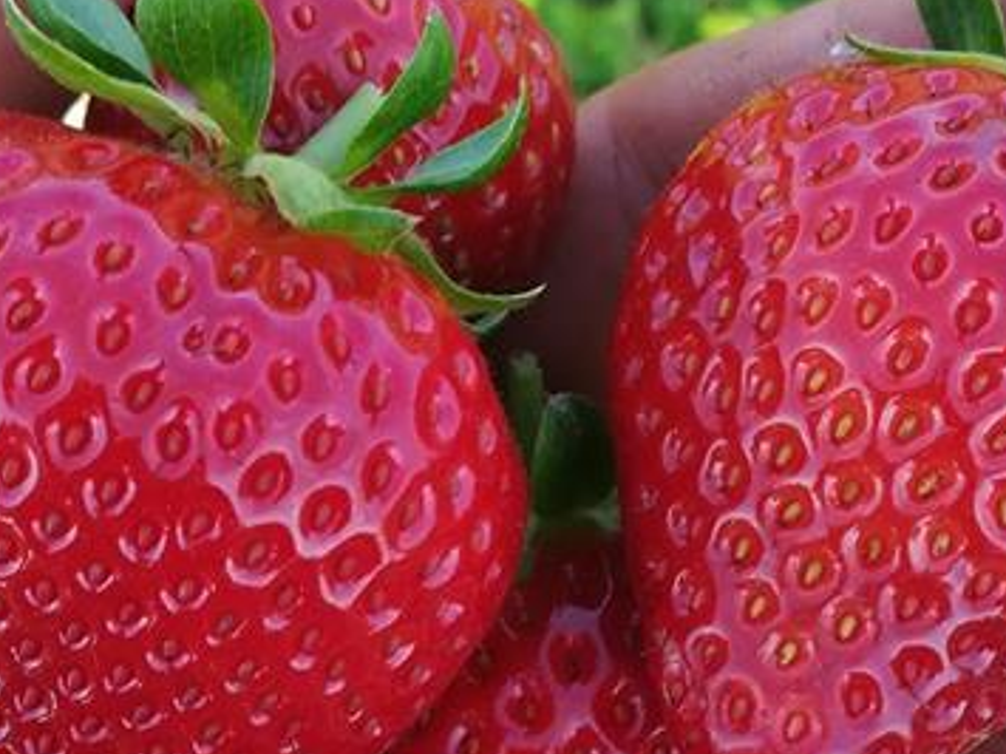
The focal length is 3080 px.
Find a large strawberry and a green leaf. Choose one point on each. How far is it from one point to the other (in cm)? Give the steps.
Large strawberry: at (106, 480), depth ≈ 21.5 cm
Green leaf: at (103, 80), depth ≈ 21.5 cm
Gap in the image plane ≈ 2.8 cm
Depth gap = 21.5 − 21.5 = 0.0 cm
Straight-line distance = √(gap in the image plane² + depth gap²) = √(2.8² + 0.0²) = 2.8 cm
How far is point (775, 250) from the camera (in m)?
0.225
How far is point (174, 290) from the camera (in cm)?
21.4
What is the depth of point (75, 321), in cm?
21.4
